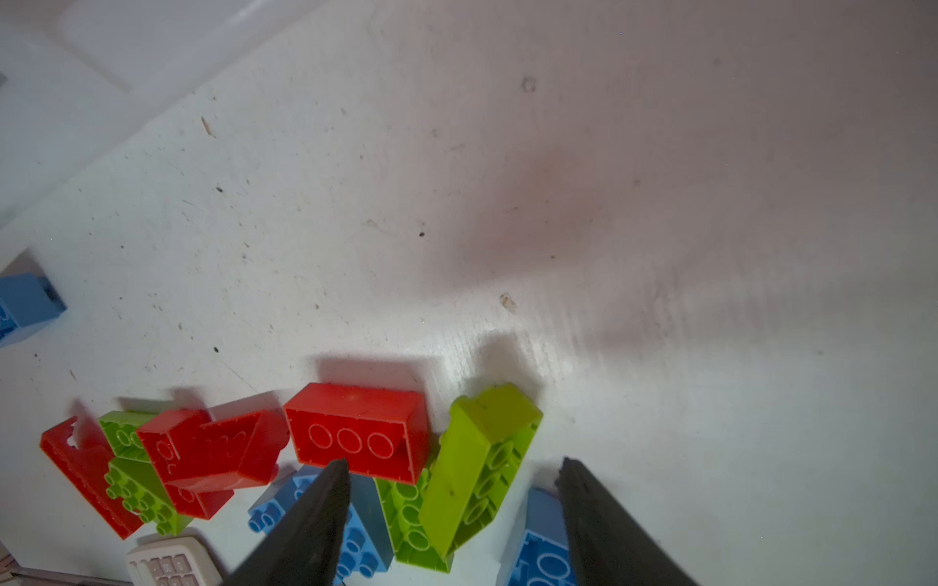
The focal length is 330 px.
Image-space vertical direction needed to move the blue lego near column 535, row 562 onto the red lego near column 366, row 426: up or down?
up
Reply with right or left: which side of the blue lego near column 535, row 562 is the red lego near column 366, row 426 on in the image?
left
